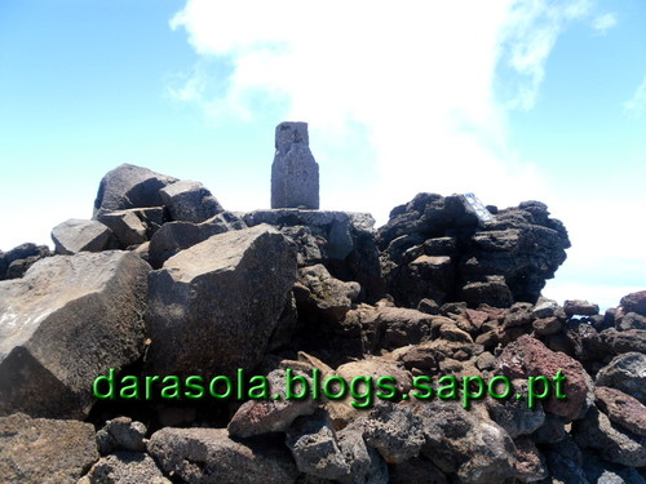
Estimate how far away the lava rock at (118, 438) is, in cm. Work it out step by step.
Edge pixels: (96, 435), (146, 435)
Actual size ≈ 22.9 cm
Size in pixels = 146 - 96 = 50 px
Focal length ≈ 520 px
Distance from the camera = focal length × actual size / size in pixels = 520 × 22.9 / 50 = 238.2 cm
